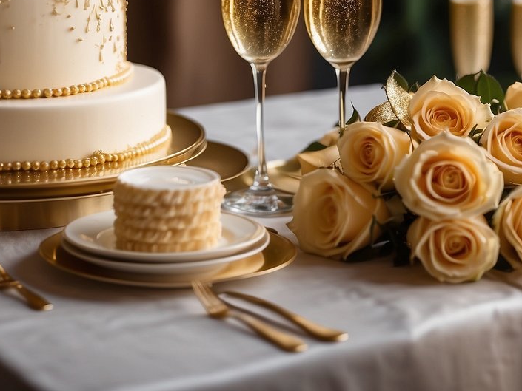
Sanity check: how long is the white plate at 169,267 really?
~13.0 centimeters
